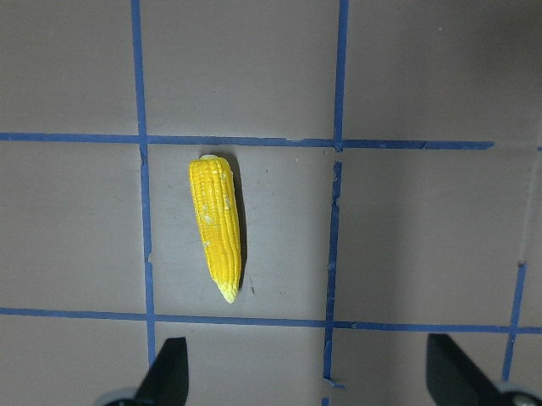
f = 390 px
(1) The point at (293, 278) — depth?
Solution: 0.511 m
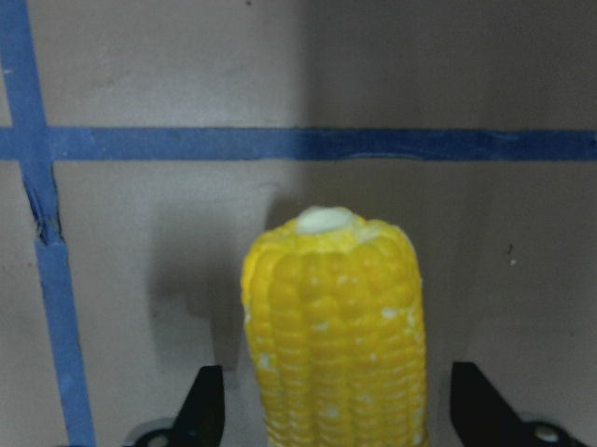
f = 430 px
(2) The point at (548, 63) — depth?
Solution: 0.132 m
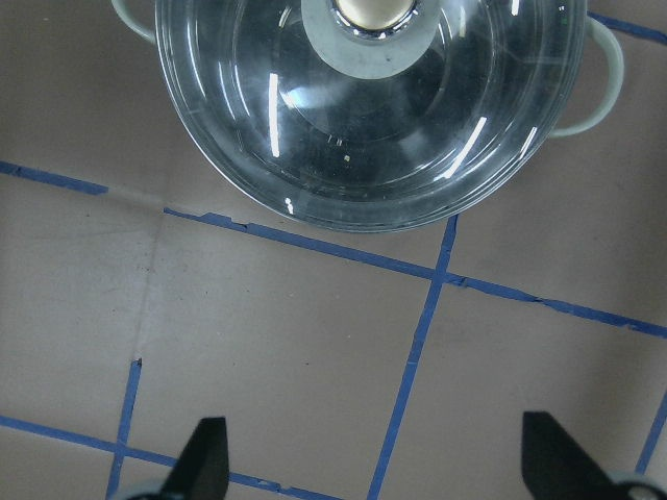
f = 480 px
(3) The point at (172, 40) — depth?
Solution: 0.282 m
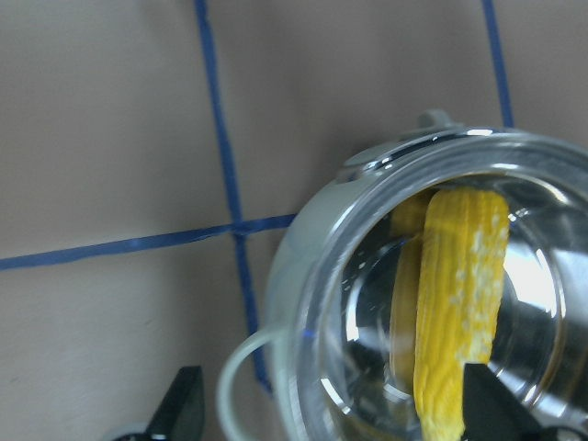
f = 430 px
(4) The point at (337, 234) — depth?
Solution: 0.208 m
